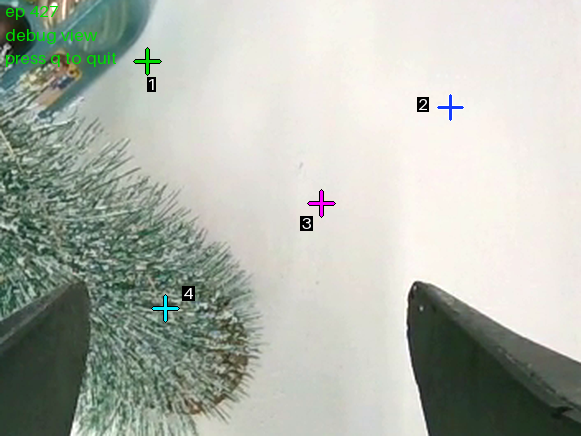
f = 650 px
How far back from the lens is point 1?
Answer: About 54.1 cm
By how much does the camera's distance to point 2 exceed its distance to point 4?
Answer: About 15.2 cm
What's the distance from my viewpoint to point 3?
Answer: About 45.4 cm
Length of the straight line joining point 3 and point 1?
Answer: About 20.8 cm
